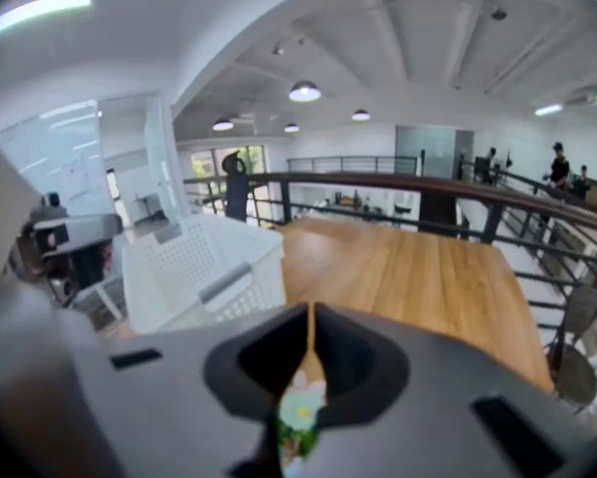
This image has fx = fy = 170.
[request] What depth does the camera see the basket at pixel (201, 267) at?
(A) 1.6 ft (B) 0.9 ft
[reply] A
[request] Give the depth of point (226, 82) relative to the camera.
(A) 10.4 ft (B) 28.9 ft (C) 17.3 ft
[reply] A
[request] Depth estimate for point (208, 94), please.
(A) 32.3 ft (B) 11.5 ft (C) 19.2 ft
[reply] B
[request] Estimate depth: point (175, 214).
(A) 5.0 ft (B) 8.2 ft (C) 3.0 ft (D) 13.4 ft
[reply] B
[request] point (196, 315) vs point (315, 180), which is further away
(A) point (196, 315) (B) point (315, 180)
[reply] B
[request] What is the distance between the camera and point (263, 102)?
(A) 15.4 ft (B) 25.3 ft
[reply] A
